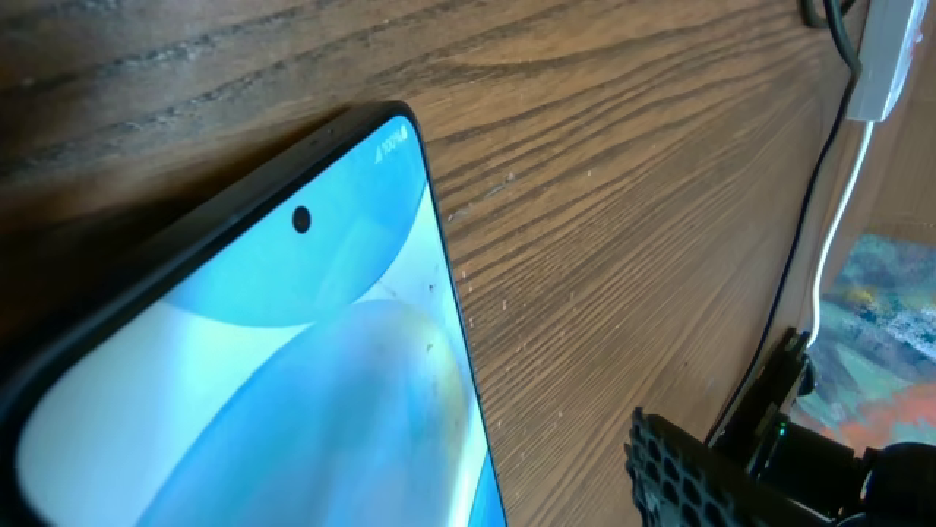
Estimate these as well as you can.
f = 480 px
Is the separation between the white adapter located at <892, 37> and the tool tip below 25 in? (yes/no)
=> yes
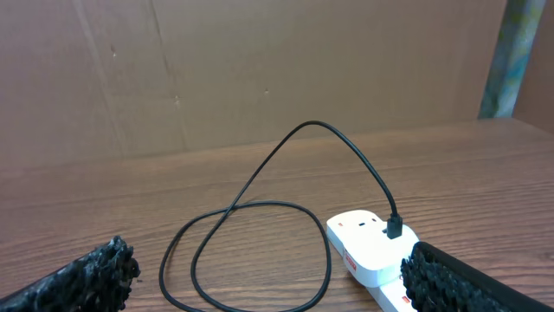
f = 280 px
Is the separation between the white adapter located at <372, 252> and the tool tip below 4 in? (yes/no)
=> no
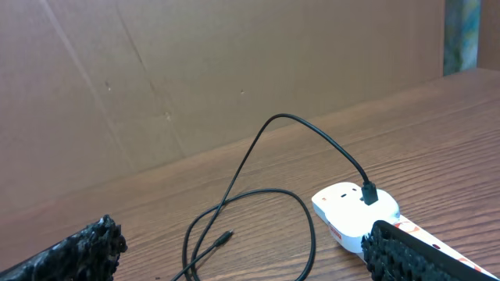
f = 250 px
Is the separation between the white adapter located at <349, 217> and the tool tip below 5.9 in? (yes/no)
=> no
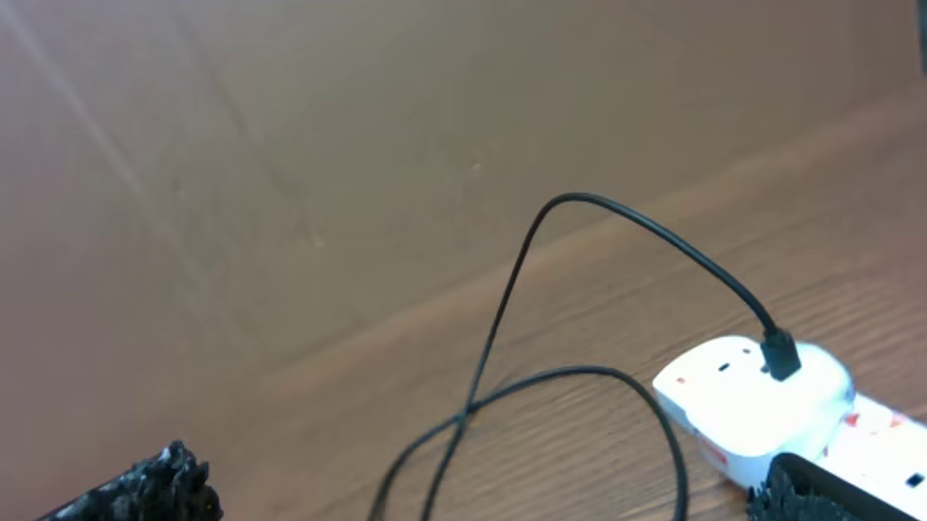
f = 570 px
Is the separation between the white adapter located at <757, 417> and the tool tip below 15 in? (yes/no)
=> yes
